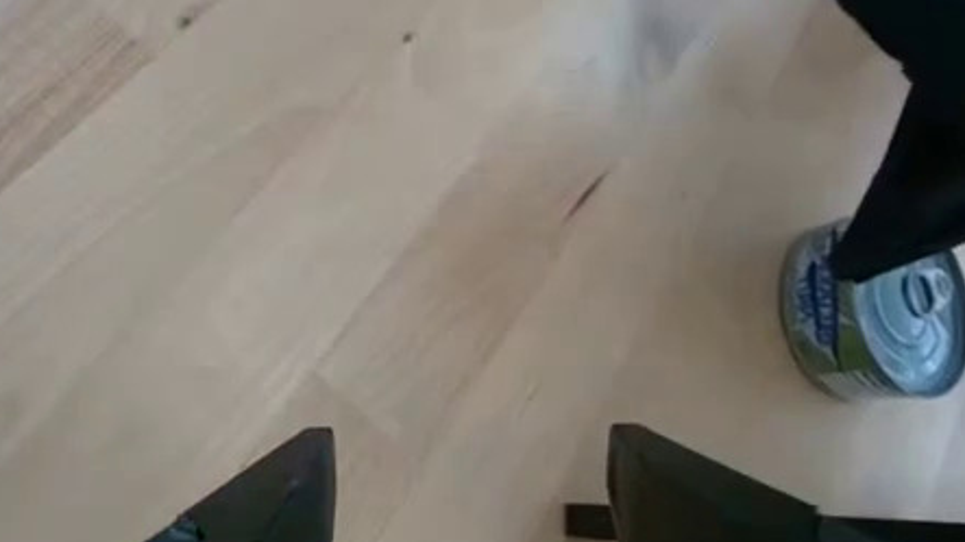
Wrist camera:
- How much farther forward along the tool axis is the green-labelled tuna tin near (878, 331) than the fingertips?
A: 89 millimetres
B: 658 millimetres
C: 173 millimetres
D: 337 millimetres
- C
- left or right to line up w/ the green-labelled tuna tin?
A: left
B: right
- B
